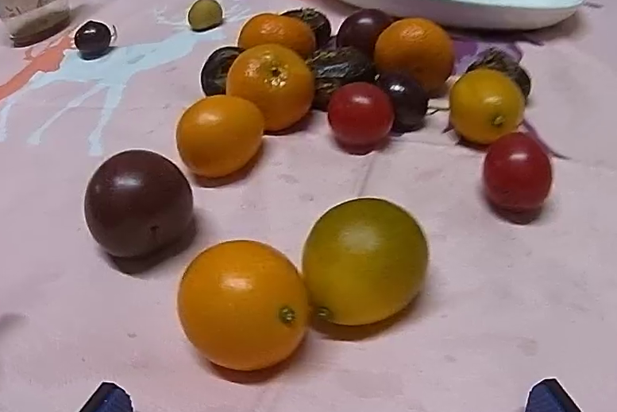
Question: If a background remover erased everything farther away than the nearer of the small dark fruit @ (x=409, y=99) and the orange fruit @ (x=241, y=297), would the small dark fruit @ (x=409, y=99) be erased?
Answer: yes

Question: If a hook dragged the small dark fruit @ (x=409, y=99) horizontally until it reached the nearer side edge of the picture, would it move right or left?
Answer: right

Question: To drag the small dark fruit @ (x=409, y=99) away from the orange fruit @ (x=241, y=297), should I pull it leftward in the picture?
Answer: no

Question: Which of the orange fruit @ (x=241, y=297) or the small dark fruit @ (x=409, y=99) could the wrist camera touch with a shorter straight move?
Answer: the orange fruit

